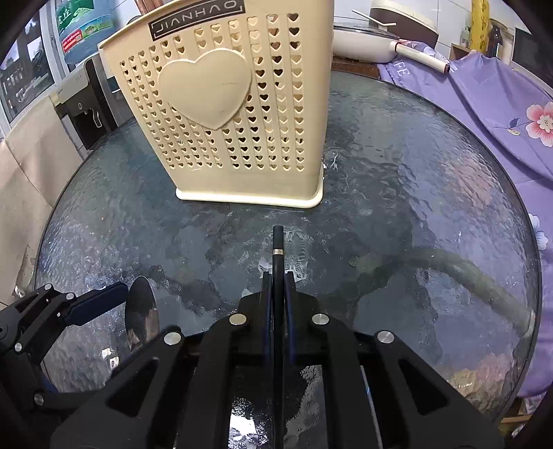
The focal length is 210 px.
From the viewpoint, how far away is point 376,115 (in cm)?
26.3

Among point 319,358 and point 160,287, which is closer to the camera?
point 319,358

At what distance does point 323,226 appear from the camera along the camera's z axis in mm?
156

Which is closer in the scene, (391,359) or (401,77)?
(391,359)

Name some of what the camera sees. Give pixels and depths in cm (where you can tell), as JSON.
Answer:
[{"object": "thin black chopstick", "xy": [277, 242], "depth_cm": 13.9}, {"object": "spoon", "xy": [140, 311], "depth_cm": 11.6}, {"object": "white pan", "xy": [366, 38]}, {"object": "holder", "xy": [225, 104], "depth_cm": 10.2}]

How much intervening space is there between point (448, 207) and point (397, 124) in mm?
157

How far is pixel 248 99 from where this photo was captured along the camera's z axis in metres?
0.101

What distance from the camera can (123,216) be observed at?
0.602 ft

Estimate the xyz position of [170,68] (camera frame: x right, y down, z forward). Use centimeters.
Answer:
(-5.8, -8.5, 8.3)

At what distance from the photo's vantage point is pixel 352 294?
0.407ft

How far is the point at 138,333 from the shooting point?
10.6cm

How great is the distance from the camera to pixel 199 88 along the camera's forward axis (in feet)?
0.308

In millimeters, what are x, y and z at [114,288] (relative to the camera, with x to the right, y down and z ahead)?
(-114, 46, 113)

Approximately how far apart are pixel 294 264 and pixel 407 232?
94 mm

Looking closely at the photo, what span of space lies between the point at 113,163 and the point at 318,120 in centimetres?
32.5

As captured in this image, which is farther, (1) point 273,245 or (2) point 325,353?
(1) point 273,245

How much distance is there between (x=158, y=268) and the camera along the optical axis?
0.145 metres

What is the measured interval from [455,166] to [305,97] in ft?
0.761
